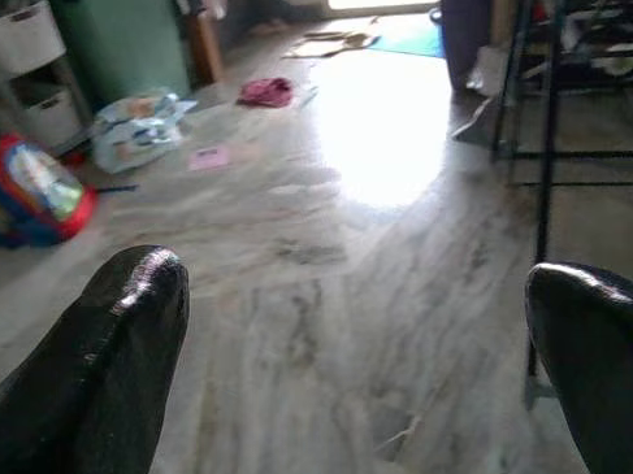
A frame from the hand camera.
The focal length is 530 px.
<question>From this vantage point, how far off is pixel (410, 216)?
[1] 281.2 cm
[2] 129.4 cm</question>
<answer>[2]</answer>
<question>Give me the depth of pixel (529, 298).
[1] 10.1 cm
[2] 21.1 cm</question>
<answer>[1]</answer>
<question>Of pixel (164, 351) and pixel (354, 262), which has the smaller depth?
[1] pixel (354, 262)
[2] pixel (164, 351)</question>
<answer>[2]</answer>
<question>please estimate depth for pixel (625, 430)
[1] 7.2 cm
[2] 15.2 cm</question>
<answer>[1]</answer>
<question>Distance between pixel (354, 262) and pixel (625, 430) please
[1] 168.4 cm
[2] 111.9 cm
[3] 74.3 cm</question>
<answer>[2]</answer>
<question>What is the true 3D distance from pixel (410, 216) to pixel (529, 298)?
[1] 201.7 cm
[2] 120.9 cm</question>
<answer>[2]</answer>
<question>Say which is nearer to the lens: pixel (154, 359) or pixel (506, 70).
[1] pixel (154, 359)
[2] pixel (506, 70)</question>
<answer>[1]</answer>
